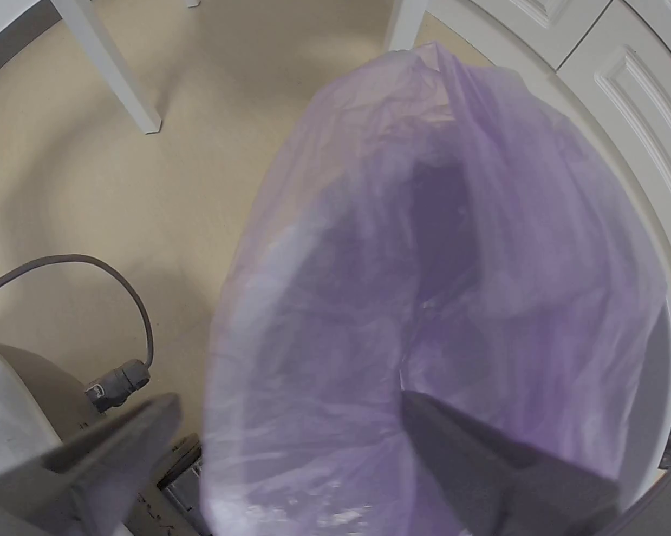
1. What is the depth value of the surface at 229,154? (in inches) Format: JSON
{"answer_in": 13.5}
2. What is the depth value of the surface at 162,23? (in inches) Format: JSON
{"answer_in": 15.4}
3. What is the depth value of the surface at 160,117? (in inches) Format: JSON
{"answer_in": 13.0}
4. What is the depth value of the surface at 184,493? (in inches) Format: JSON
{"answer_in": 6.1}
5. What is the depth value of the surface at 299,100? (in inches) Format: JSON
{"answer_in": 14.8}
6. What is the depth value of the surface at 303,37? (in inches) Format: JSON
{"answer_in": 16.1}
